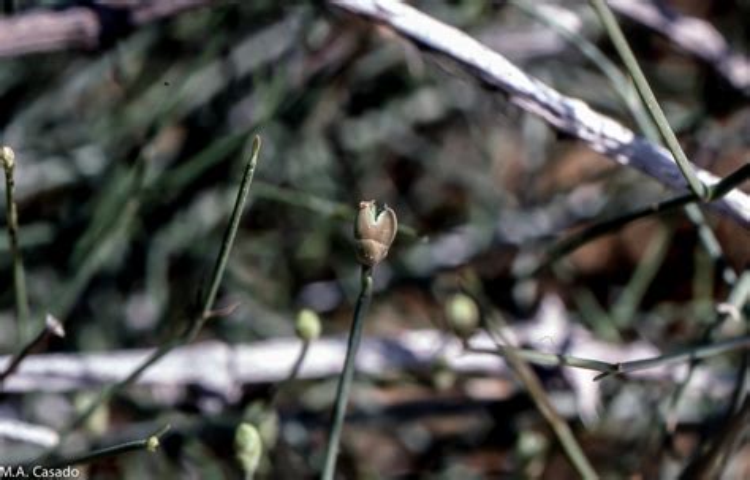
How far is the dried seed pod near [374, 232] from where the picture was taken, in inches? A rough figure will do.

8 inches

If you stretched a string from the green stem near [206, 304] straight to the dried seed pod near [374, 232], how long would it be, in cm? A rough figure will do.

3 centimeters

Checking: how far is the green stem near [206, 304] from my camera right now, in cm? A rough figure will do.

21 centimeters

